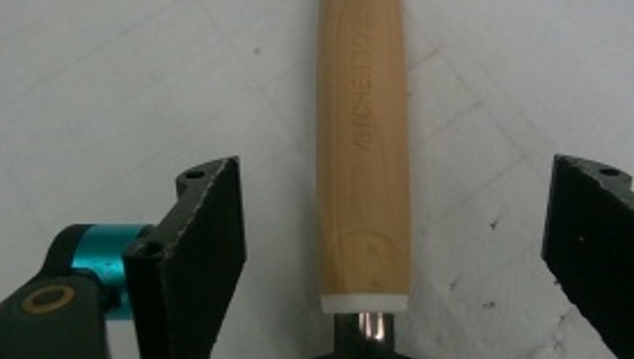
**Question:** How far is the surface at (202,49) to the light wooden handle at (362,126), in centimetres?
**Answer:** 5.9 cm

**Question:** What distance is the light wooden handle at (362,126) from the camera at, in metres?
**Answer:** 0.117 m

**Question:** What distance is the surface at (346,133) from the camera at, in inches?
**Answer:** 4.6 in

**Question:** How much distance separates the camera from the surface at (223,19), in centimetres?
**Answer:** 14.9 cm

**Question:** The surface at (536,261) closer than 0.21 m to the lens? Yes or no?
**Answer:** Yes

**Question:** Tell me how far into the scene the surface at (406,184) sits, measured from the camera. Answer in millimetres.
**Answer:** 117 mm

